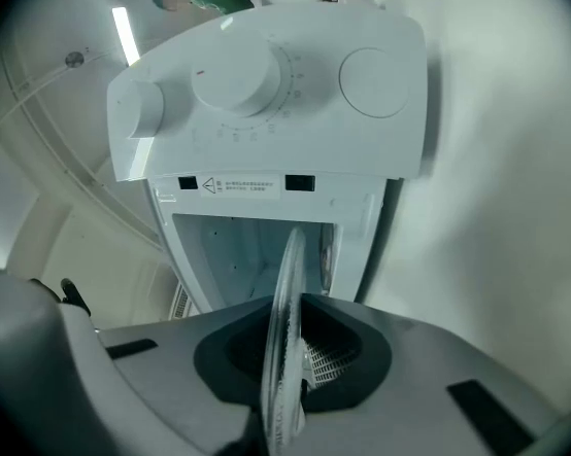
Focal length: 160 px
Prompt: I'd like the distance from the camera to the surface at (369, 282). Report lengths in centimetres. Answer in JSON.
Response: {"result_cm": 15.9}

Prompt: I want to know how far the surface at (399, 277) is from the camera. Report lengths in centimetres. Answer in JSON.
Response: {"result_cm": 10.2}

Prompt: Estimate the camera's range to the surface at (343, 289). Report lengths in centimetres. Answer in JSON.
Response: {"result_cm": 15.5}

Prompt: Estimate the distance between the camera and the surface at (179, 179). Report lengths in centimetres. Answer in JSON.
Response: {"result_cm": 12.4}

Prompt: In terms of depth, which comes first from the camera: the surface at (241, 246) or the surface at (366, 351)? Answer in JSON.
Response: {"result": "surface at (366, 351)"}

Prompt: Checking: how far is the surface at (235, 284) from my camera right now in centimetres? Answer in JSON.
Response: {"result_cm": 32.6}

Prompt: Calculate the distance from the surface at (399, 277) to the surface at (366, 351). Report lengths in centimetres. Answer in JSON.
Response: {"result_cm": 8.0}

